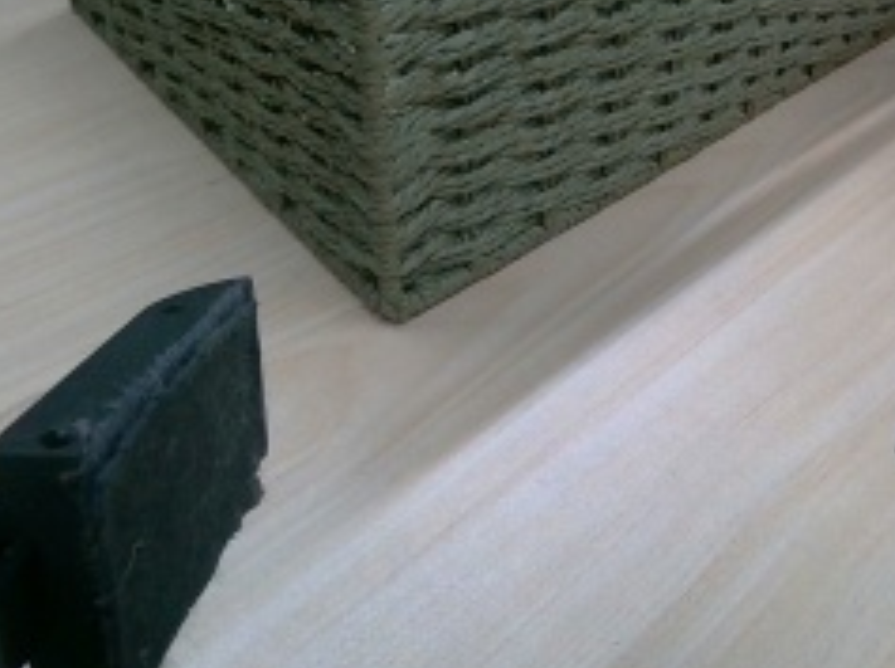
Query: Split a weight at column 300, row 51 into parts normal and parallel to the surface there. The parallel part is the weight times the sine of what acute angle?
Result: 87 degrees.
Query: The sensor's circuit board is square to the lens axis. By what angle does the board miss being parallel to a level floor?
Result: 41 degrees.
